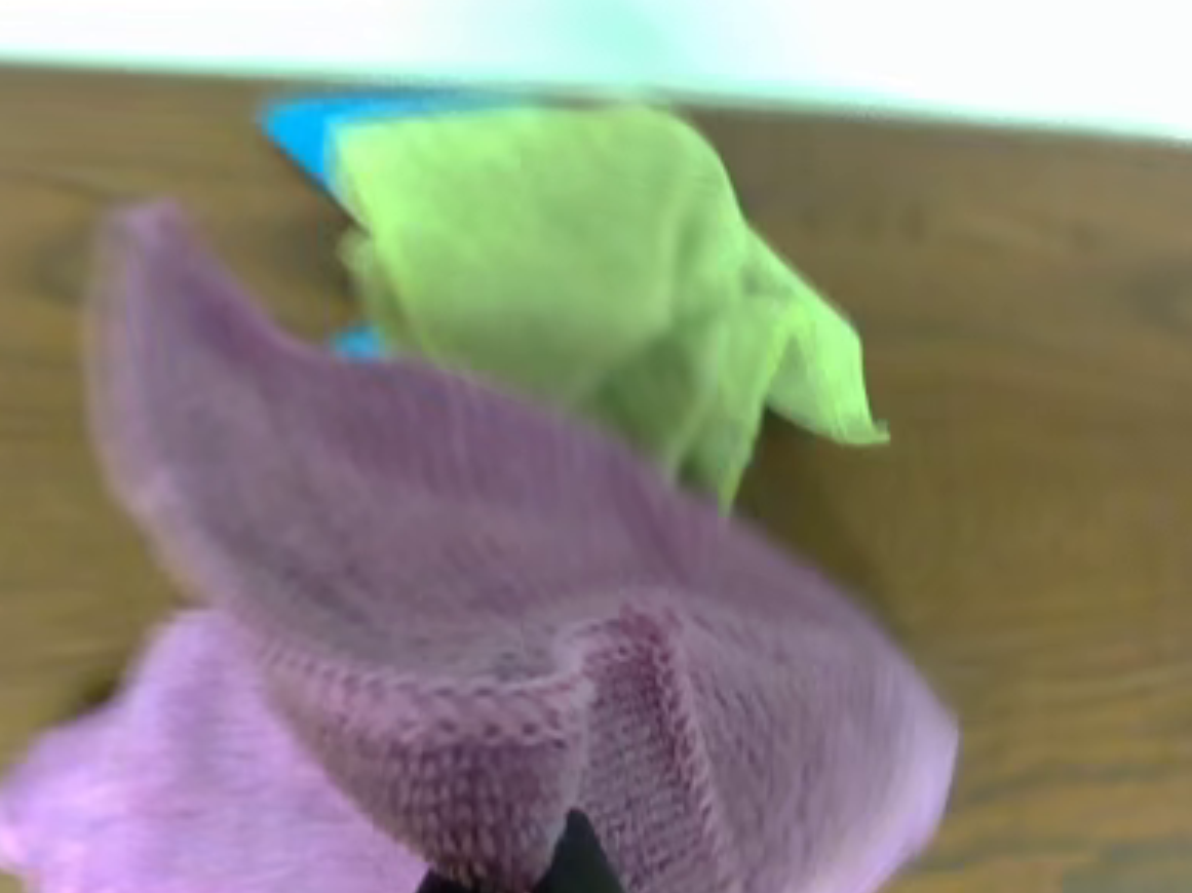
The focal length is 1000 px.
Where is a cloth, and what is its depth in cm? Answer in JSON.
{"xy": [565, 269], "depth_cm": 33.7}
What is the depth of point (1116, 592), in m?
0.421
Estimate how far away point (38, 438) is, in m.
0.354
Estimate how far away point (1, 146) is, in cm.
38.1
